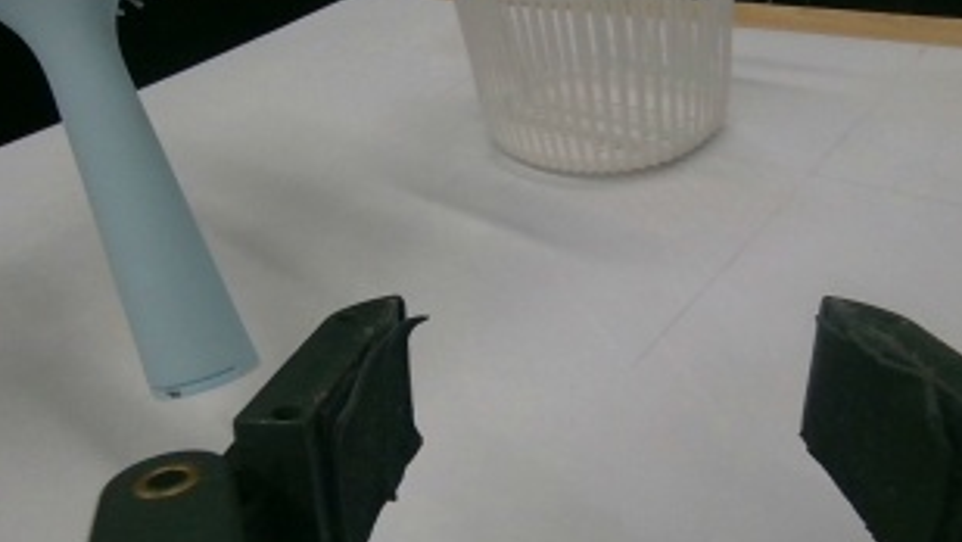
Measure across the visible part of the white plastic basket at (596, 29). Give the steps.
Actual span ~ 11.8 cm
Edges: (471, 63), (730, 63)
Span in pixels = 730 - 471 = 259 px
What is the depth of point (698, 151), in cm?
32.0
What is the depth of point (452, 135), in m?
0.372
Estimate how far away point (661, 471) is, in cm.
19.0
